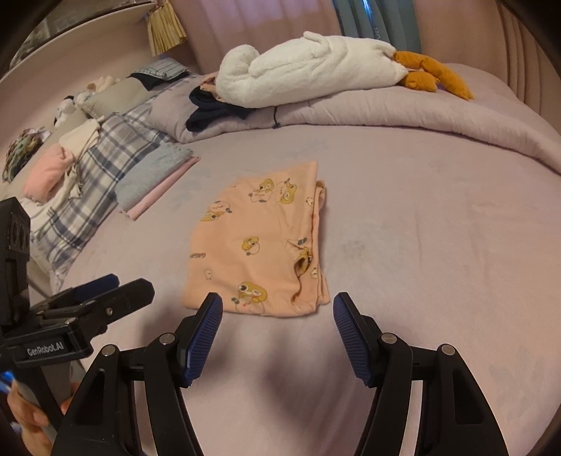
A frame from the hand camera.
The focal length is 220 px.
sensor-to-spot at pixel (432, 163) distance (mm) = 268
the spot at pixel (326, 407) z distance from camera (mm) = 136
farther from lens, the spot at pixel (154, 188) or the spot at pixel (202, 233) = spot at pixel (154, 188)
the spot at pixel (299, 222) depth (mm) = 224
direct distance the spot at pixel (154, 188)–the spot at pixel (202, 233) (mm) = 286
